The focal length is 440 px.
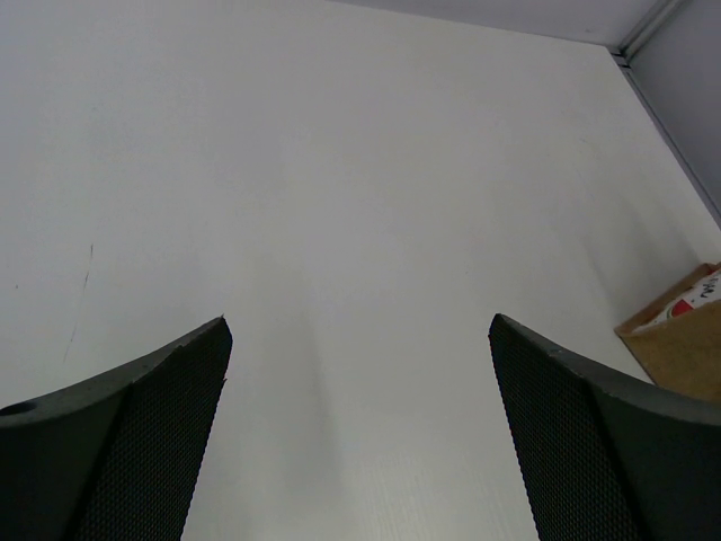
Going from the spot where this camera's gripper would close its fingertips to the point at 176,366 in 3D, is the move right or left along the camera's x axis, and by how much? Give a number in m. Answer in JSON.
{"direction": "left", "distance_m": 0.044}

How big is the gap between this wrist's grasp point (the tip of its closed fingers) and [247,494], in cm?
22.5

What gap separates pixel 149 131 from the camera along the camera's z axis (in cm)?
41.2

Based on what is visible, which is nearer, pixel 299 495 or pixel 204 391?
pixel 204 391

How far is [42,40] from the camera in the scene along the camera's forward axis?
42.2 cm

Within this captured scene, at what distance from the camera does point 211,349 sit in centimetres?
13.0

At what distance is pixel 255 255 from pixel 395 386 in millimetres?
167

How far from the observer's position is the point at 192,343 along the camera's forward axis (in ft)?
0.39

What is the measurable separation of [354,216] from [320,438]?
0.692 feet

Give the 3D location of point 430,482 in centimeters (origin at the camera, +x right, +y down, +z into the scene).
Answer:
(5.3, 16.6, 34.9)

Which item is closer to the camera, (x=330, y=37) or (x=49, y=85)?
(x=49, y=85)

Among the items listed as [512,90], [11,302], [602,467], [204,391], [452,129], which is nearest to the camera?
[602,467]

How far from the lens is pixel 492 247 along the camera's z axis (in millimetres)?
476

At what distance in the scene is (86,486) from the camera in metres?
0.07

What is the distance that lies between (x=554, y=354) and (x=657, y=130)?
2.515 ft

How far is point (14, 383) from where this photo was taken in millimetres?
296

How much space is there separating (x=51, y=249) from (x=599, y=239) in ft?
1.86

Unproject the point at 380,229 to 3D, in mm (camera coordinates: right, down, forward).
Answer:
(16, -45, 441)

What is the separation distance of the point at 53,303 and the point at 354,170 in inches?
11.53

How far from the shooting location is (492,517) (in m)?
0.35

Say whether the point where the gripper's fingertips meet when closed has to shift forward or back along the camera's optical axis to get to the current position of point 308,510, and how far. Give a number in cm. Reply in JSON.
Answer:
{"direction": "forward", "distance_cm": 16.6}

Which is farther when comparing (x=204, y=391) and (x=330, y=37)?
(x=330, y=37)

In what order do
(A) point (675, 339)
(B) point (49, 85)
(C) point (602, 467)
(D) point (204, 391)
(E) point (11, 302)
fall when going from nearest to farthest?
(C) point (602, 467)
(D) point (204, 391)
(E) point (11, 302)
(B) point (49, 85)
(A) point (675, 339)

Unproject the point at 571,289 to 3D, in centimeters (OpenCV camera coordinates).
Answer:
(22.9, 1.7, 48.5)

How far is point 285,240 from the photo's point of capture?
40.5 cm

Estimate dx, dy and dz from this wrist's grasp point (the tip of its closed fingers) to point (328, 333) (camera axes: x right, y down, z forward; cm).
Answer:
(-2.9, 3.3, 22.8)

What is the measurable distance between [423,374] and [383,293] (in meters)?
0.08
